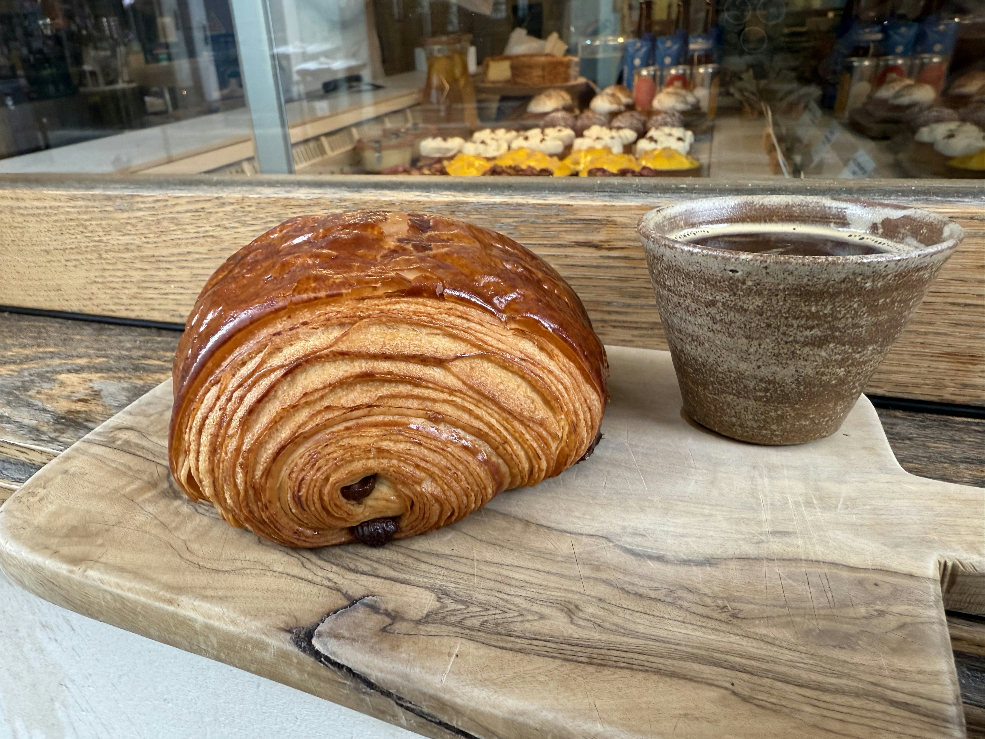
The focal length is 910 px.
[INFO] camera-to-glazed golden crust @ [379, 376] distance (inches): 9.4
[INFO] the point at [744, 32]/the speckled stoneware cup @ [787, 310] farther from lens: point at [744, 32]
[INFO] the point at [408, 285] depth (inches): 9.5
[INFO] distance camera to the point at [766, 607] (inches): 9.1
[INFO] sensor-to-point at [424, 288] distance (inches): 9.6
